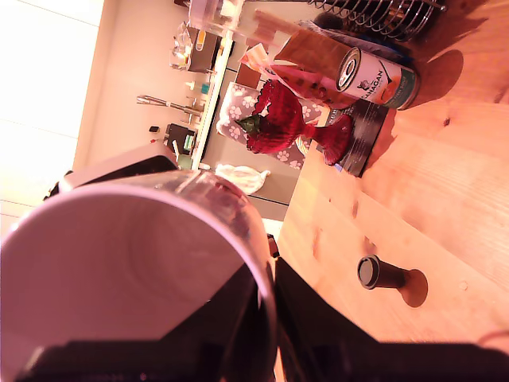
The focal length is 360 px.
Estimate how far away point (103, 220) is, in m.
0.141
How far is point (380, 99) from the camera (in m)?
0.453
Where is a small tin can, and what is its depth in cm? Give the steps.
Location: (371, 79)
Edge pixels: (340, 66), (415, 96)
Span in pixels = √((415 − 340)² + (96 − 66)²) = 81 px
Real span ≈ 10.0 cm
Distance = focal length × real span / span in pixels = 360 × 10.0 / 81 = 44.4 cm
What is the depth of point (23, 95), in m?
1.918
